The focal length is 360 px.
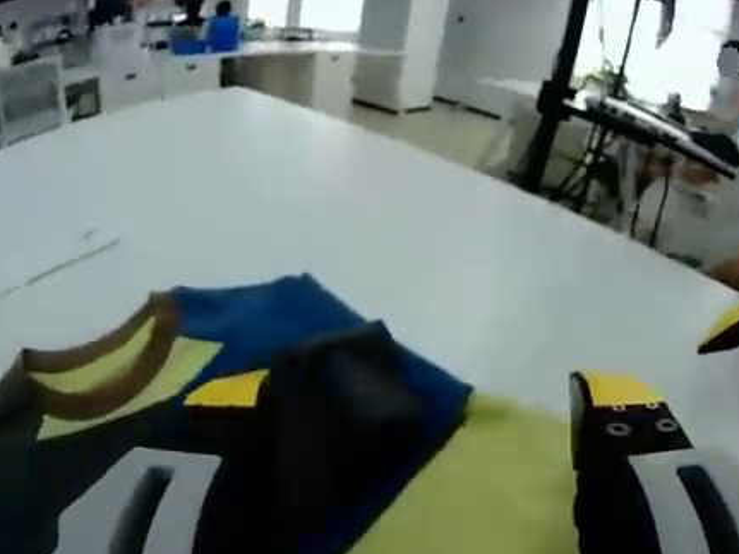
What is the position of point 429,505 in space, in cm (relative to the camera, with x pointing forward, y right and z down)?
(14.7, 2.4, 11.0)

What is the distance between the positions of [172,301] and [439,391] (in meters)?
0.183

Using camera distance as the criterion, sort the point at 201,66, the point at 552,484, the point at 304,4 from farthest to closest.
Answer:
the point at 304,4, the point at 201,66, the point at 552,484

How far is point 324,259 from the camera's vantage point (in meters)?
0.294

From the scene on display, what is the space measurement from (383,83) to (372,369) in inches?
161.25

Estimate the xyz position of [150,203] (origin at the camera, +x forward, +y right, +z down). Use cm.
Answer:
(33.6, -23.9, -6.8)

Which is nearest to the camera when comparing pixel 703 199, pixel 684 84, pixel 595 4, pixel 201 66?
pixel 595 4

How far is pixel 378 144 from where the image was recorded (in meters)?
0.532

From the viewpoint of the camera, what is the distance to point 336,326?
0.231 meters

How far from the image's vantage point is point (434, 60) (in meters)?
3.755

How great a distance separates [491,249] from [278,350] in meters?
0.215

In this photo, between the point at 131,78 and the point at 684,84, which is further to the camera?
the point at 684,84

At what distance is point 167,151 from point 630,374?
0.593 meters

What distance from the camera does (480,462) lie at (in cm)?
16.5

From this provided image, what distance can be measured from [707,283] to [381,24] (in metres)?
4.209

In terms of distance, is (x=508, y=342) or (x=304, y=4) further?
(x=304, y=4)

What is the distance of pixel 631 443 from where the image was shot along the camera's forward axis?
62 mm

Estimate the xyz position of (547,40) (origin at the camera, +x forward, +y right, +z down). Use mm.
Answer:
(3204, 2023, -2729)

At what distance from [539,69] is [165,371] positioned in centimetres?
459.7

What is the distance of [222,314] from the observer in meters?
0.228

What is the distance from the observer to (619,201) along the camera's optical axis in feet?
4.867

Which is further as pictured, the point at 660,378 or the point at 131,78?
the point at 131,78

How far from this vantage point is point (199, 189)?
36.9 centimetres
